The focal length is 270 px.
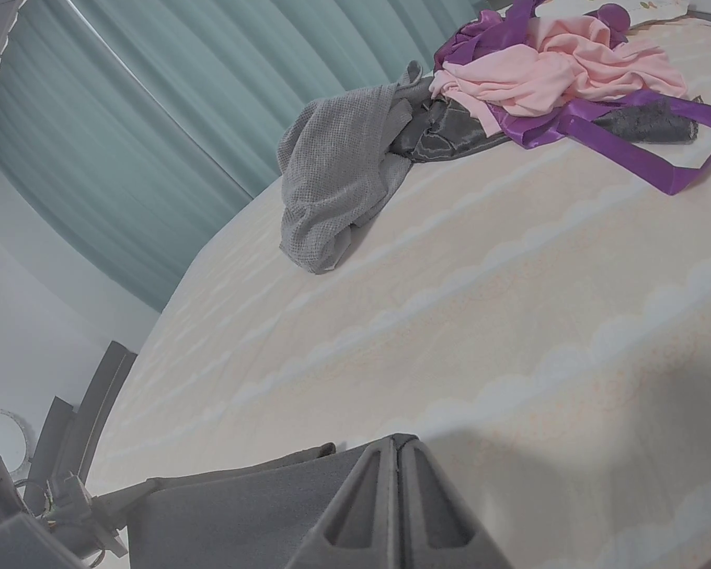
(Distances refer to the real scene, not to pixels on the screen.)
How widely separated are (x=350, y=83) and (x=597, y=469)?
5.010 feet

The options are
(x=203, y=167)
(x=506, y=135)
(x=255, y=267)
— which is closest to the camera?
(x=506, y=135)

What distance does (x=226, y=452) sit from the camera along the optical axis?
195mm

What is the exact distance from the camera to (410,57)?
106.4 centimetres

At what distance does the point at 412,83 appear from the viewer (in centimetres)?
29.3

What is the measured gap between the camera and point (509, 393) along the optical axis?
0.099m

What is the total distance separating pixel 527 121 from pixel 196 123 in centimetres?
166.0

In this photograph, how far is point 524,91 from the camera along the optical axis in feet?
0.606

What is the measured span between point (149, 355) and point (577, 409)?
37.85 inches

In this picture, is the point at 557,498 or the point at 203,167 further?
the point at 203,167

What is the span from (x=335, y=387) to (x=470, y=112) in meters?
0.299

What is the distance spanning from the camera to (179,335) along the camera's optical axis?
546 mm

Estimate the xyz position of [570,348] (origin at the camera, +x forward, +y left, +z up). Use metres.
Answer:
(0.092, -0.091, -0.026)

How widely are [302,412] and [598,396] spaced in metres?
0.167

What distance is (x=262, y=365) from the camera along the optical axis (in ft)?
0.783

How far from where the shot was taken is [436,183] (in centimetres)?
25.4

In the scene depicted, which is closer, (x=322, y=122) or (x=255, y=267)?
(x=322, y=122)

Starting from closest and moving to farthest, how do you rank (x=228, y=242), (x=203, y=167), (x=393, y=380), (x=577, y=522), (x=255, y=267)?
(x=577, y=522)
(x=393, y=380)
(x=255, y=267)
(x=228, y=242)
(x=203, y=167)

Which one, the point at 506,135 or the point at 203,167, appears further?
the point at 203,167

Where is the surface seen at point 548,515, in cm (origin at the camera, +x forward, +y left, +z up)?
(6.0, -6.6, -8.1)

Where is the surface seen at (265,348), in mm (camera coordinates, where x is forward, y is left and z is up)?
(255, 88, -60)

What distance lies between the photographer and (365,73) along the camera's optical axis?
44.53 inches

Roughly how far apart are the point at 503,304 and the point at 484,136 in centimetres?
21.3
